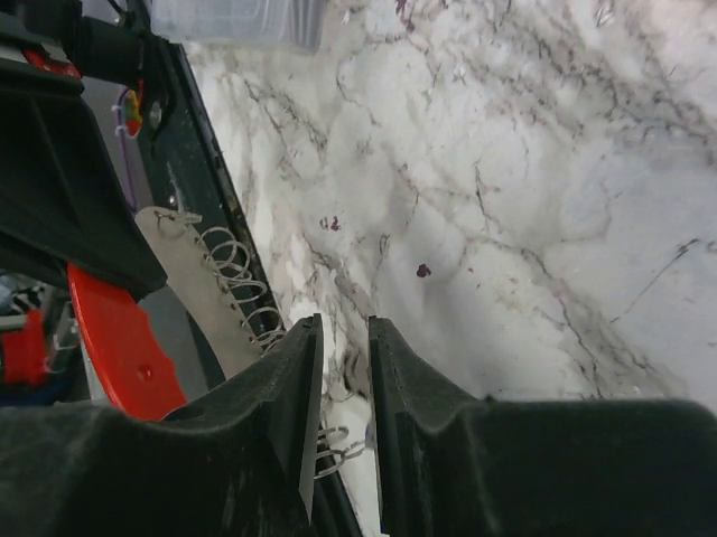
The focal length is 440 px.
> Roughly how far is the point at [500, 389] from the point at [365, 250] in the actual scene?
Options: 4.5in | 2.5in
4.5in
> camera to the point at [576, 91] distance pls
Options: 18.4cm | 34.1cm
18.4cm
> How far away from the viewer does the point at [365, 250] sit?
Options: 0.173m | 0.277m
0.277m
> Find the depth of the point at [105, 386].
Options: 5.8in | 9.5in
5.8in
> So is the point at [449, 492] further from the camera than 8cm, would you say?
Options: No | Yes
No
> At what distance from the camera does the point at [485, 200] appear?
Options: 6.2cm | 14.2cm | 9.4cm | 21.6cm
21.6cm
